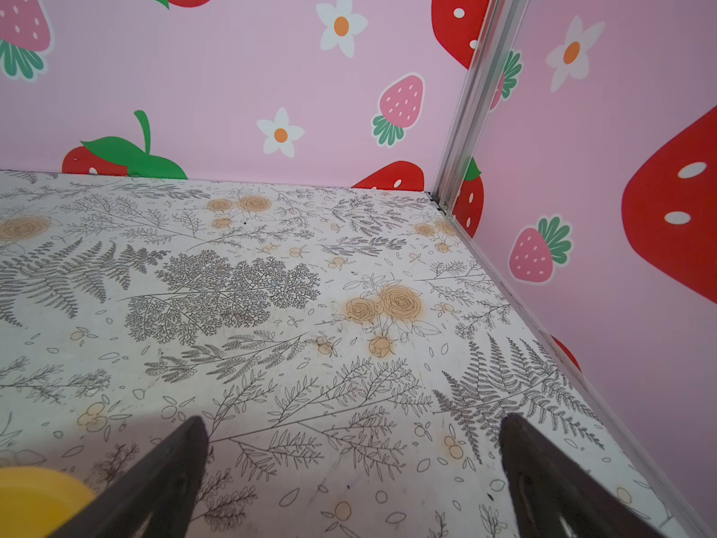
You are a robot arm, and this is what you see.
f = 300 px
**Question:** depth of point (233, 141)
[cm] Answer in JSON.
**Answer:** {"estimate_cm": 41.5}

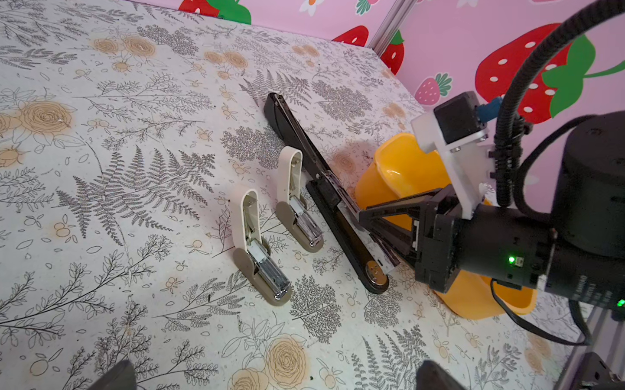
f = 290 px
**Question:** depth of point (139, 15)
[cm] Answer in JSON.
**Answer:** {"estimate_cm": 42.0}

